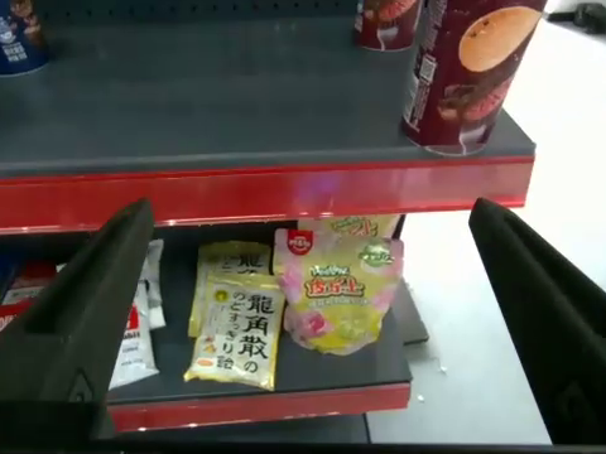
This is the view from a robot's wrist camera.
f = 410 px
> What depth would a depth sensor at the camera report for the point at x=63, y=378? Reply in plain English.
Maybe 0.071 m.
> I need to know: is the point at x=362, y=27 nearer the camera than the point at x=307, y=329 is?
Yes.
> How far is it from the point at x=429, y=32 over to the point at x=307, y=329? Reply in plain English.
Best guess: 0.473 m.
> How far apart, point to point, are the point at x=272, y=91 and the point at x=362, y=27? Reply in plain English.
Just about 0.139 m.
